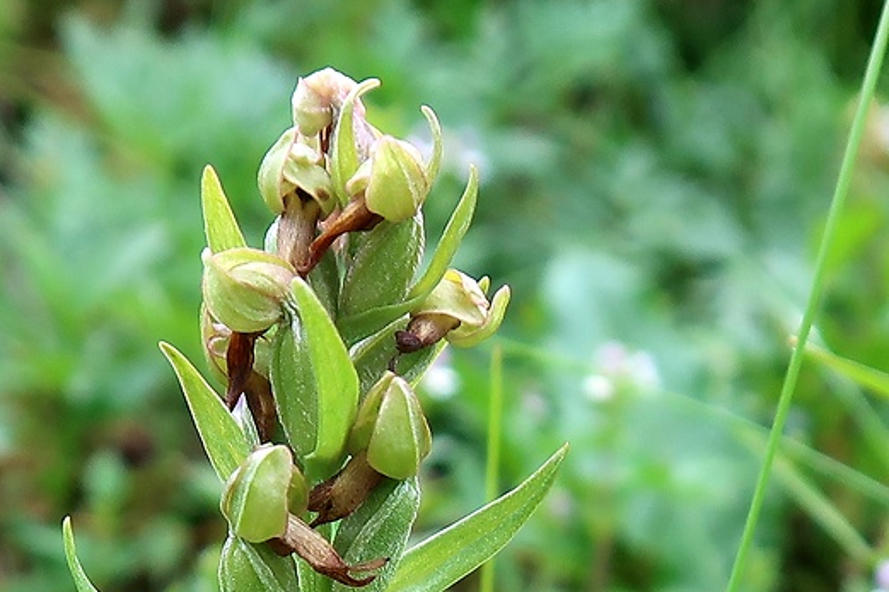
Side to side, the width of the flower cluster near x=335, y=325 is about 1.9 centimeters.
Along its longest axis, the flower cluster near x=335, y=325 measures 3.2 centimeters.
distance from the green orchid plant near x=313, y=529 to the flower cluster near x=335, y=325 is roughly 1.4 centimeters
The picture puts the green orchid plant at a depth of 14.6 centimeters.
